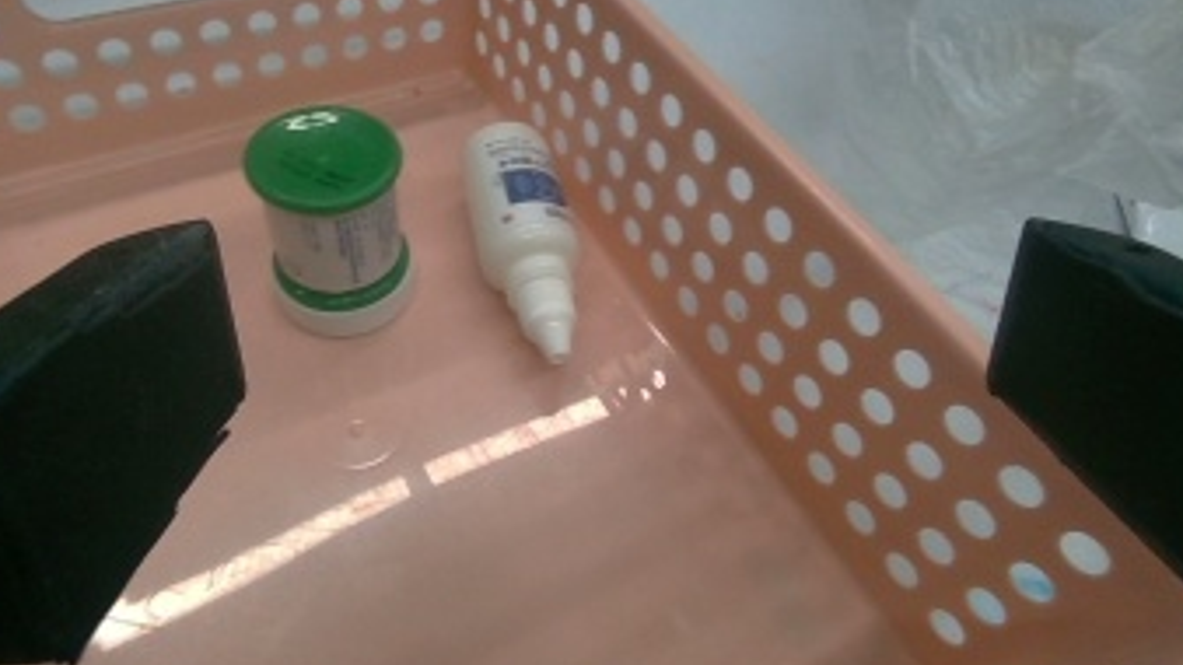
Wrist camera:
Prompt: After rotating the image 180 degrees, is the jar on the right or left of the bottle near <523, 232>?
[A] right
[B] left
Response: [A]

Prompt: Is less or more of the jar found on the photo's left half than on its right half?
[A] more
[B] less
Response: [A]

